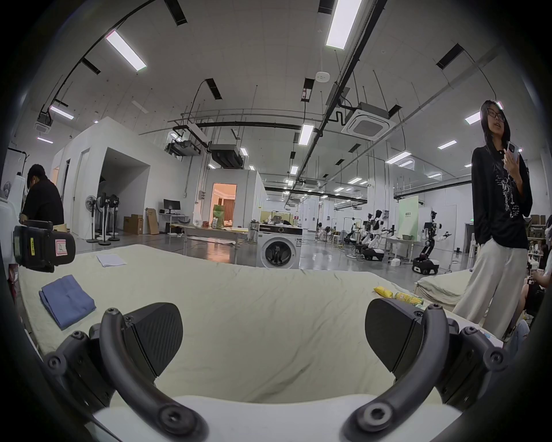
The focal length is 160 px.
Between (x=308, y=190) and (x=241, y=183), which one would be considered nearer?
(x=241, y=183)

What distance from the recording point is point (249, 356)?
307 mm

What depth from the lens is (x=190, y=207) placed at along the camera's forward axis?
20.477ft

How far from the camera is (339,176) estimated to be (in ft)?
28.995

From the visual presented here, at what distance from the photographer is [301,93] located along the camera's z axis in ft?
14.585

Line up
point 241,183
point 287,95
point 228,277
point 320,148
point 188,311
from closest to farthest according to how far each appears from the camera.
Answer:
point 188,311 → point 228,277 → point 287,95 → point 241,183 → point 320,148

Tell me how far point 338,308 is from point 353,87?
5.921 meters

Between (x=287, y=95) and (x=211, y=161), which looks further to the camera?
(x=211, y=161)

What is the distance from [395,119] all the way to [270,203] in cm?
710.7

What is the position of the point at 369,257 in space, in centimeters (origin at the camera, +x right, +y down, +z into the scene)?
(281.6, 109.1, 436.4)

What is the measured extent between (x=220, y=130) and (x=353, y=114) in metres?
6.144

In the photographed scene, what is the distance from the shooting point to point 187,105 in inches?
198.11

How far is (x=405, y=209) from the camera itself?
174.36 inches

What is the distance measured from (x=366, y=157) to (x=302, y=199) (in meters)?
4.137

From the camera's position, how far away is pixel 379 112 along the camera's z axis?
2.614m

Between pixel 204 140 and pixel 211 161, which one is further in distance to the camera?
pixel 211 161

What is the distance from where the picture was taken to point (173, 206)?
535.5 centimetres

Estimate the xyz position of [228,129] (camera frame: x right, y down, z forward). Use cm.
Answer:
(-239.9, -461.9, 719.2)

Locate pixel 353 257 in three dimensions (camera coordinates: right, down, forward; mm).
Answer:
(2464, 1173, 4787)

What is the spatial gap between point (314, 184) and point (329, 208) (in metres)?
1.547

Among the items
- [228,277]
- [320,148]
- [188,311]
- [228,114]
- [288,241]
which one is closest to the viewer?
[188,311]

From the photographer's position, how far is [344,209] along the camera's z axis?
8.289 m

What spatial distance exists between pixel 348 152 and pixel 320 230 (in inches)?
186.74
